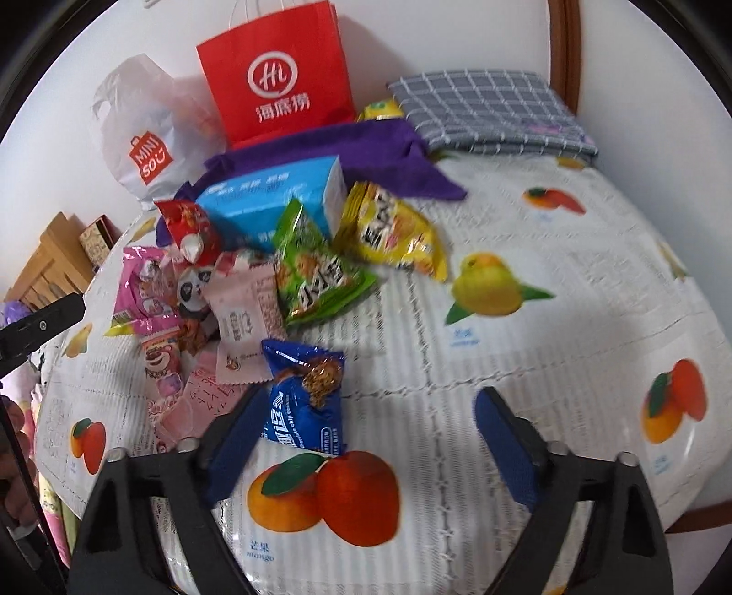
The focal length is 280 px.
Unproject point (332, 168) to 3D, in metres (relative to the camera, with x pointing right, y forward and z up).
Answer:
(-0.035, 0.219, 0.123)

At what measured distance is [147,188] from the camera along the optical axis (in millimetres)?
380

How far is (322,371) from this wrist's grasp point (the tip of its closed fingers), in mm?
32

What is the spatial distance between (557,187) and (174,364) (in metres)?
0.43

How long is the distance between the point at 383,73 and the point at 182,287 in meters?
0.53

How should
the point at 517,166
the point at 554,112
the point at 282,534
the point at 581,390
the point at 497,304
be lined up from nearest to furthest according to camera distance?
the point at 282,534
the point at 581,390
the point at 497,304
the point at 517,166
the point at 554,112

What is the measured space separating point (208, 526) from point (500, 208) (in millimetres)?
303

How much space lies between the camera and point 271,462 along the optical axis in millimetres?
135

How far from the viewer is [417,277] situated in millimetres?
205

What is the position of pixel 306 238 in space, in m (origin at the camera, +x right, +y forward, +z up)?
(-0.041, 0.168, 0.045)

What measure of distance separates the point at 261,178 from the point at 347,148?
0.685 ft

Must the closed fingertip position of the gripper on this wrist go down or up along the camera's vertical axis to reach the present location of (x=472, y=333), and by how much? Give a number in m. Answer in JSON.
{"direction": "up", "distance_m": 0.023}

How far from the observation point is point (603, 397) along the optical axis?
4.92 inches

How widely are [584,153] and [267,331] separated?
54.1 cm

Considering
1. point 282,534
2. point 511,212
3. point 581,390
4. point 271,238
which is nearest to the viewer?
point 282,534

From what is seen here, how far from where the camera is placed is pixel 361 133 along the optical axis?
0.39 metres

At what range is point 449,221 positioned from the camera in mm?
241

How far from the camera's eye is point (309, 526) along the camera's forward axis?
4.37 inches

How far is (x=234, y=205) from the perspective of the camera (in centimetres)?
20.6

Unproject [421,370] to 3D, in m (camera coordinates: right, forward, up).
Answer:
(0.028, 0.159, -0.034)

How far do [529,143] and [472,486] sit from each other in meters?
0.43

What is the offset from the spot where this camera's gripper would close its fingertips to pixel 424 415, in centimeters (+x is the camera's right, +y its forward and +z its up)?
(2.7, 1.4, -1.9)

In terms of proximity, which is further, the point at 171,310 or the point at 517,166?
the point at 517,166

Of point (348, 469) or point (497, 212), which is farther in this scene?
point (497, 212)

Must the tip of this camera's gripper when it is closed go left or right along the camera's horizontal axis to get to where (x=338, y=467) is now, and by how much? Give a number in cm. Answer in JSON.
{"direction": "left", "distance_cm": 1.9}

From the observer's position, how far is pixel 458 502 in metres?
0.11

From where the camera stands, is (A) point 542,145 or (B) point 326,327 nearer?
(B) point 326,327
